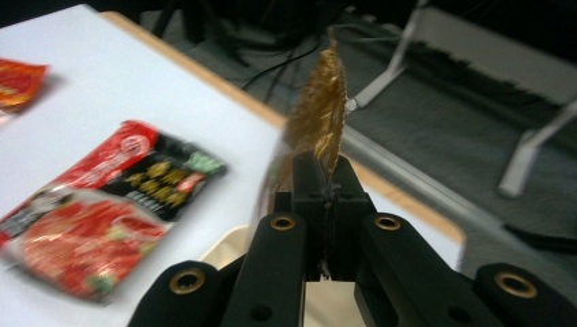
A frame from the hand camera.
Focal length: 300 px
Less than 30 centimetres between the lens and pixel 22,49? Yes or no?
no
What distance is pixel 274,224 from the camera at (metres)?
Somewhere near 0.074 metres.
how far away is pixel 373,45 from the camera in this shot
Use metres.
It's 1.848 metres away.
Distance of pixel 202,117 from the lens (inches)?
Roughly 17.4 inches.
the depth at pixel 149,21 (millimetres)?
Roughly 1504 millimetres from the viewpoint.
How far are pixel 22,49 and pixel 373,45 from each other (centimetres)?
About 176.1 centimetres.
